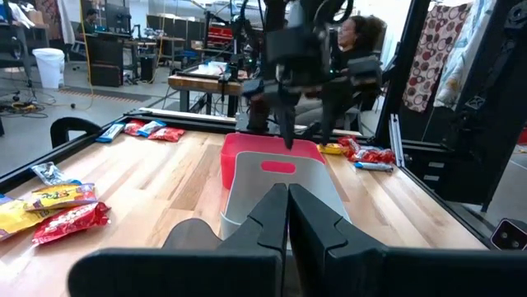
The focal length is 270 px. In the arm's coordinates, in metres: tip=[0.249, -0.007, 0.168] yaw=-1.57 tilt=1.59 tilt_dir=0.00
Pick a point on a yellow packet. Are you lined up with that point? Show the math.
Yellow packet: at (59, 196)
Spot straight below the gripper: below the picture
Gap right in the picture ~ -0.284 m
Gap up in the picture ~ 0.228 m
Picture right, in the arm's axes = (cos(yaw), sin(yaw)) = (cos(-1.57), sin(-1.57)) = (0.001, -1.000)
Picture up, in the arm's axes = (-sin(yaw), cos(yaw)) = (1.000, 0.001)
Move = gap right * picture right + gap up * picture up = -0.284 * (0.001, -1.000) + 0.228 * (1.000, 0.001) = (0.228, 0.284) m
Target = tip + move = (0.249, -0.007) + (0.228, 0.284) = (0.477, 0.277) m
Length of the move = sqrt(0.228**2 + 0.284**2) = 0.364 m
Lined up (within 0.02 m)? 0.364 >= 0.02, so no
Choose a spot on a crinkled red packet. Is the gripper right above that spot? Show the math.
Crinkled red packet: at (85, 217)
Spot straight below the gripper: below the picture
Gap right in the picture ~ -0.225 m
Gap up in the picture ~ 0.191 m
Picture right, in the arm's axes = (cos(yaw), sin(yaw)) = (cos(-1.57), sin(-1.57)) = (0.001, -1.000)
Picture up, in the arm's axes = (-sin(yaw), cos(yaw)) = (1.000, 0.001)
Move = gap right * picture right + gap up * picture up = -0.225 * (0.001, -1.000) + 0.191 * (1.000, 0.001) = (0.191, 0.225) m
Target = tip + move = (0.249, -0.007) + (0.191, 0.225) = (0.440, 0.218) m
Length of the move = sqrt(0.191**2 + 0.225**2) = 0.295 m
Lined up (within 0.02 m)? 0.295 >= 0.02, so no
